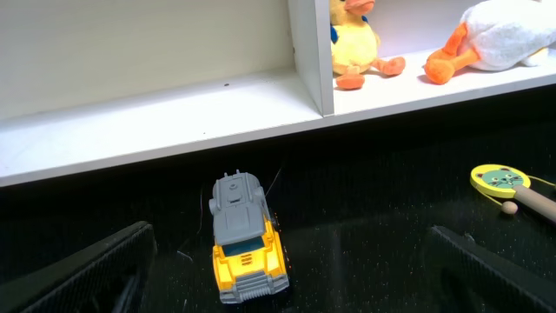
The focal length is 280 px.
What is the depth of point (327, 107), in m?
0.29
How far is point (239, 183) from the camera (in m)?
0.26
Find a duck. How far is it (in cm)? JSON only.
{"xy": [356, 40], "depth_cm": 33.8}
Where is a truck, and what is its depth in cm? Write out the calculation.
Pixel: (248, 252)
Edge pixels: (214, 242), (275, 228)
Apparent span = sqrt((275 - 214)**2 + (242 - 228)**2) = 63 px
True span ~ 5.1 cm
Depth = focal length * true span / apparent span = 280 * 5.1 / 63 = 22.7 cm
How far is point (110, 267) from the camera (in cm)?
7.6
